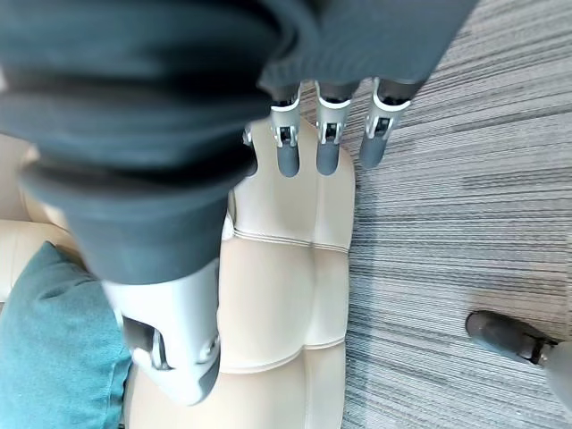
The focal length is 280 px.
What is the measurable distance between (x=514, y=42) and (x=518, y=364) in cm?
62.0

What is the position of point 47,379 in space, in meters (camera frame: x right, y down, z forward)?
(-0.330, 0.222, 0.412)

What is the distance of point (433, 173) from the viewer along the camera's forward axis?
2.036ft

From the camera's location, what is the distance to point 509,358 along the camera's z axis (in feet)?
1.701

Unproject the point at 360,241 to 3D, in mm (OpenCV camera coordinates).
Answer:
(217, 33, 699)

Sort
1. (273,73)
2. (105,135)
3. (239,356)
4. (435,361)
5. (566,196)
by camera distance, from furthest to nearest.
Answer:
(435,361) → (566,196) → (239,356) → (273,73) → (105,135)

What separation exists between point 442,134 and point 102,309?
2.406ft

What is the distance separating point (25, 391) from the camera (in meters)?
0.416

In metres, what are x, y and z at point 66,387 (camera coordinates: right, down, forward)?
(-0.300, 0.232, 0.409)

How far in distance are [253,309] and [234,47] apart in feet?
1.225

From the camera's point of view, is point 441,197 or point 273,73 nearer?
point 273,73

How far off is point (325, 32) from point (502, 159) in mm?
667

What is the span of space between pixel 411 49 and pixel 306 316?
0.426 metres

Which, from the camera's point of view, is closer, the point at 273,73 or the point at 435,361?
the point at 273,73

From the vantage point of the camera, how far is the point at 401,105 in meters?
0.126

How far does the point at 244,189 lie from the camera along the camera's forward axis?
355 mm

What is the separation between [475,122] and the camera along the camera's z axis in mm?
582

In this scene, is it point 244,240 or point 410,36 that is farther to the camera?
point 244,240

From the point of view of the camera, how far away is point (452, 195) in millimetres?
595

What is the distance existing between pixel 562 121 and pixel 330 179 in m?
0.430

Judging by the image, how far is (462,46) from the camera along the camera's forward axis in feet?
1.991

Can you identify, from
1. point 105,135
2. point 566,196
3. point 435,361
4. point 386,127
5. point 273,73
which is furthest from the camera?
point 435,361

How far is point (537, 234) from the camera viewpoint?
0.511m
